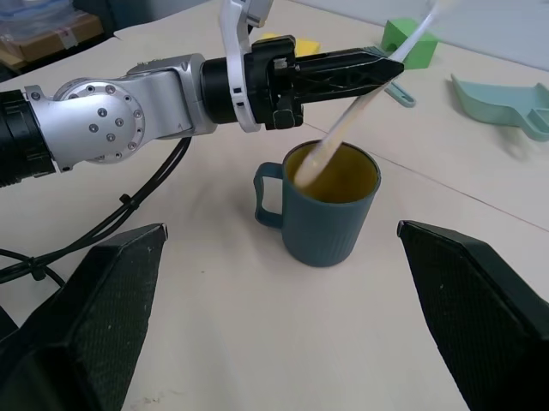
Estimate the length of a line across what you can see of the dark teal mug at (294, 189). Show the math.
Actual size ≈ 9.5 cm
Edges: (255, 173), (364, 219)
Size in the image = √((364 − 255)² + (219 − 173)²) = 118 px
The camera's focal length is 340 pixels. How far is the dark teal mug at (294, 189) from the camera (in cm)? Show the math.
Distance = focal length × actual size / size in the image = 340 × 9.5 / 118 = 27.4 cm
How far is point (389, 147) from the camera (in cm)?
43.7
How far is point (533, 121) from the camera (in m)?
0.442
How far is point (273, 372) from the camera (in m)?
0.254
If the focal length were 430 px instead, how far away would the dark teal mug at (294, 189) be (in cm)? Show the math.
Distance = focal length × actual size / size in the image = 430 × 9.5 / 118 = 34.6 cm
